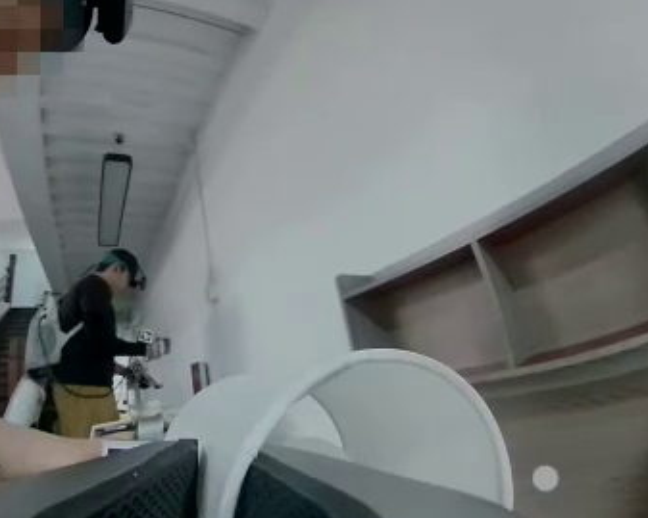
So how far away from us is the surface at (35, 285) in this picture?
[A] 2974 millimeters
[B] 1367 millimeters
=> A
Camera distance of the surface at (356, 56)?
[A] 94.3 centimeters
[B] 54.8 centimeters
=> A
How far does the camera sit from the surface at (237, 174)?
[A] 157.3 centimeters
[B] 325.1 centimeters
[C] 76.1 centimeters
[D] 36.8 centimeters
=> A
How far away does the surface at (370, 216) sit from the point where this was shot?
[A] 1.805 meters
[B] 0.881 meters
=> B
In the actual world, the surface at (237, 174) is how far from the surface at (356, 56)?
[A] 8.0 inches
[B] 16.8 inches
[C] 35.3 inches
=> C
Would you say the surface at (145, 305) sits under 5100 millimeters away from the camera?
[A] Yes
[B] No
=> A
